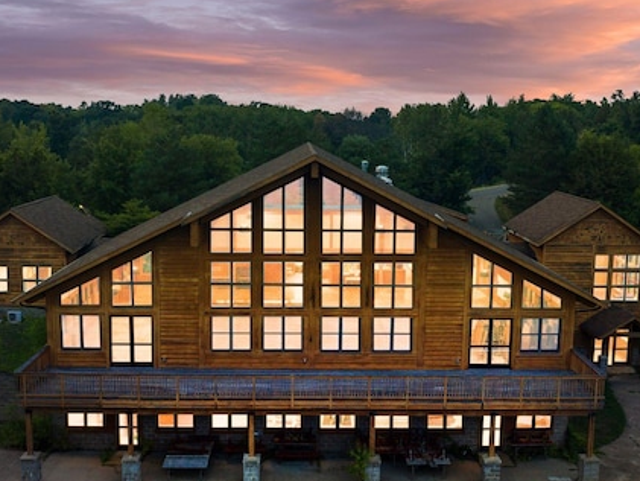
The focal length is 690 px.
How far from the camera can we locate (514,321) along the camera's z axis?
2464 centimetres

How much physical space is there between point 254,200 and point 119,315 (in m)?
6.20

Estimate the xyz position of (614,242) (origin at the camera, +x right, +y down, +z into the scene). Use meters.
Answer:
(14.29, 0.11, 33.77)

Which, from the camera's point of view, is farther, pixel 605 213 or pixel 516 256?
pixel 605 213

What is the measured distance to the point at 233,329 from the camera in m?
24.5

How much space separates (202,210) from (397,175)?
5457 cm

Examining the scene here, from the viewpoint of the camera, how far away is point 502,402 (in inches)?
874

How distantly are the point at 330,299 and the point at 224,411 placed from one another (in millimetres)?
5358

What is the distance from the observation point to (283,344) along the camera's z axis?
2454 cm

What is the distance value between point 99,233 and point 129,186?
56.6ft

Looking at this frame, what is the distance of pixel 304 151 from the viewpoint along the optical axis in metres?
27.7

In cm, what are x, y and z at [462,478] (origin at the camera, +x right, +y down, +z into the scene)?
(474, 790, 2320)

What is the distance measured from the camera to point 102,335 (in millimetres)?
24143

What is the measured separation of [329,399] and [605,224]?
18.6 metres

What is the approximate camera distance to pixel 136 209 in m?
50.7

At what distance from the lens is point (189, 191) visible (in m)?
59.1

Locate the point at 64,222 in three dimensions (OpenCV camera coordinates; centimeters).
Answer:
(-1491, -102, 4034)

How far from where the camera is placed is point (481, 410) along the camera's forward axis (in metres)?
22.2

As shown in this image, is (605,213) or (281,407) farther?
(605,213)

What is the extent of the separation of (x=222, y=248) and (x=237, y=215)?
128 centimetres
